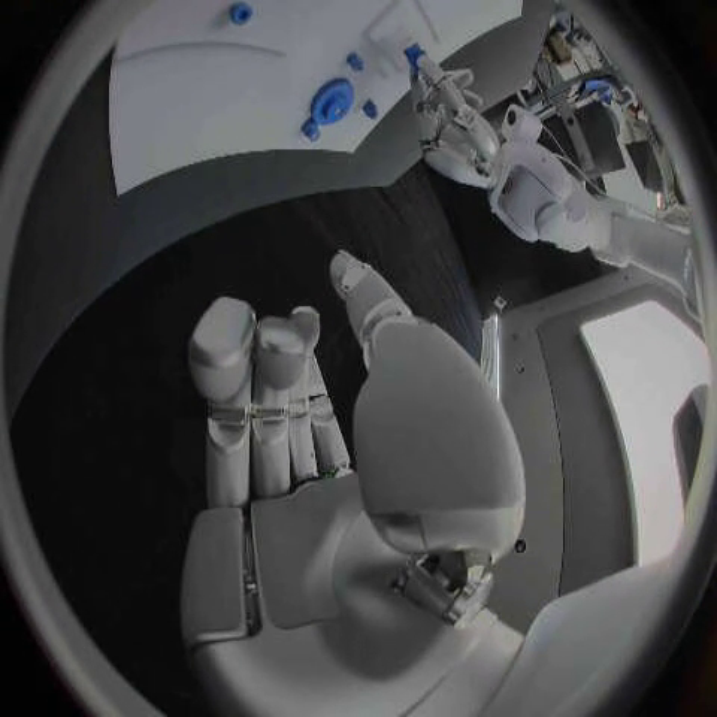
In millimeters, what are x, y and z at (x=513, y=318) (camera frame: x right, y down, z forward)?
(2358, -456, 2391)

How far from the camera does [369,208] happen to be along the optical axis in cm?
121.8

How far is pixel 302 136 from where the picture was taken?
0.703 feet

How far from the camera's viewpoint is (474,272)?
2548mm

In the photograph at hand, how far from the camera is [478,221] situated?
2.21m

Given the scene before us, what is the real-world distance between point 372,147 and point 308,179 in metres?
0.17

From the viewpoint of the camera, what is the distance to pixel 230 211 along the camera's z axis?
0.848 ft

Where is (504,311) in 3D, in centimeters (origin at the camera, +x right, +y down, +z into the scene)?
(236.5, -57.8, 259.5)

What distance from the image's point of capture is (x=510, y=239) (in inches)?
83.27

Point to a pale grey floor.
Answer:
(644, 360)

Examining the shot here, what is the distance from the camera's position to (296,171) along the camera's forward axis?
28.9 cm

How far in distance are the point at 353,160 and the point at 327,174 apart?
67 millimetres

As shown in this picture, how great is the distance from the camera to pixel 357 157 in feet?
1.22
